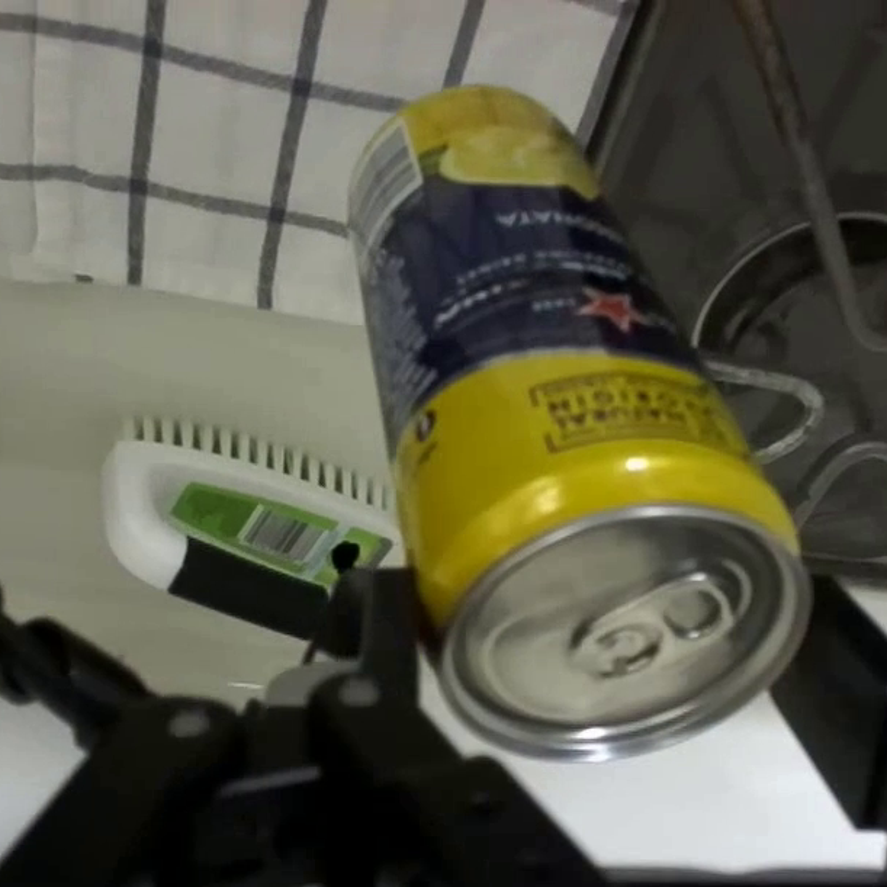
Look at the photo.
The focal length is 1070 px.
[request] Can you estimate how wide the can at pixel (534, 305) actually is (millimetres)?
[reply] The can at pixel (534, 305): about 48 mm.
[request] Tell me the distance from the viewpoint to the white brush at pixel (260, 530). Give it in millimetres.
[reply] 356 mm.
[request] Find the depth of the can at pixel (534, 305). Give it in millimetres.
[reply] Roughly 158 mm.
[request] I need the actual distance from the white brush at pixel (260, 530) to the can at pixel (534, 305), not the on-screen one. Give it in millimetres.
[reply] About 212 mm.
